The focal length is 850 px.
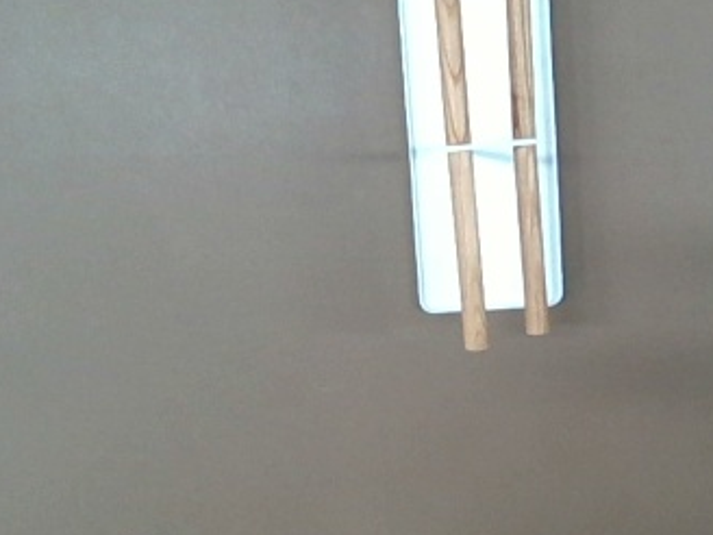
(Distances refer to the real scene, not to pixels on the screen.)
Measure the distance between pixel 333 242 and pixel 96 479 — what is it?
10.42 inches

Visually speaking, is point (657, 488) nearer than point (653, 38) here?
No

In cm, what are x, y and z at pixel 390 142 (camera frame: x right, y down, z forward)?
(2.5, -9.1, 61.7)

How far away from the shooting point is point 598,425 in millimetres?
626

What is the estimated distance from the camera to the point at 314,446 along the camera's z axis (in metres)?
0.657

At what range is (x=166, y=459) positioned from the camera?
0.674 meters

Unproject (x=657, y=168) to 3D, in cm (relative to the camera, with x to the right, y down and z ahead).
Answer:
(21.9, -7.3, 59.4)

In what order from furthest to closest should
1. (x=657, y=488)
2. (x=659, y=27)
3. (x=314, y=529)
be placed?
(x=314, y=529) > (x=657, y=488) > (x=659, y=27)

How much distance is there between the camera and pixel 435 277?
62.0cm

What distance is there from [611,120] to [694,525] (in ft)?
1.050

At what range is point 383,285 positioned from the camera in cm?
63.2

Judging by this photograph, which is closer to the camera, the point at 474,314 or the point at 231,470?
the point at 474,314

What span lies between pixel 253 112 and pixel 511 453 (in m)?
0.320

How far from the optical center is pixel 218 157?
25.00 inches

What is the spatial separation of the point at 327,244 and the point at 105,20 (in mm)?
224

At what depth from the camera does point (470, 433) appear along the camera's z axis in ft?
2.099

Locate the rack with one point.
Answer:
(485, 140)

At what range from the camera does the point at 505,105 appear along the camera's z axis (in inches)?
23.50
